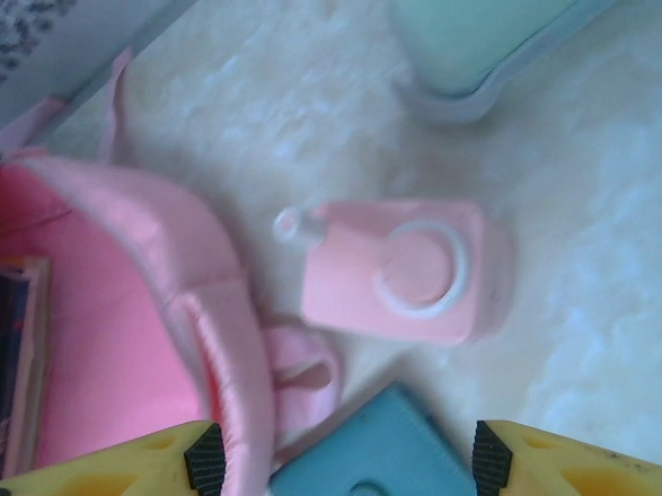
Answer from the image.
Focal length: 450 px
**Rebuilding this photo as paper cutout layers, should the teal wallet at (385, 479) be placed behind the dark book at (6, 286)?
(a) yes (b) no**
(b) no

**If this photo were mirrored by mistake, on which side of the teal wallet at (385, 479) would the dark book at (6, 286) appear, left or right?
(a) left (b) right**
(b) right

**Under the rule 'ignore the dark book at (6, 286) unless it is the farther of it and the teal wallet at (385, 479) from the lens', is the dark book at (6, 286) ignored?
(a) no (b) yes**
(a) no

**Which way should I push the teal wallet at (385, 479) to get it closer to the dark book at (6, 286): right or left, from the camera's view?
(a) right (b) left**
(b) left

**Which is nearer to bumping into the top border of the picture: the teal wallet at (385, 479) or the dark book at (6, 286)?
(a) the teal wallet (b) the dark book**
(b) the dark book

